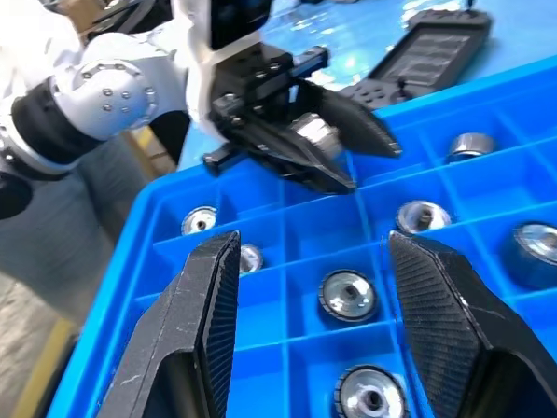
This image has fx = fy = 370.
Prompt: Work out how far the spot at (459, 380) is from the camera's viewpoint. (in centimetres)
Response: 6.6 centimetres

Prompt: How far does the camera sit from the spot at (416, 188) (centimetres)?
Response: 23.9 centimetres

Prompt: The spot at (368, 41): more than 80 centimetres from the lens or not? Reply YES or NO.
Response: NO

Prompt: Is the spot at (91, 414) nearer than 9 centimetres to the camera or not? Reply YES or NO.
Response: NO

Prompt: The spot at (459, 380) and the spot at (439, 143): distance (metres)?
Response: 0.224 metres

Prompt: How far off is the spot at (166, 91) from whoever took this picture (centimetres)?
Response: 24.4 centimetres

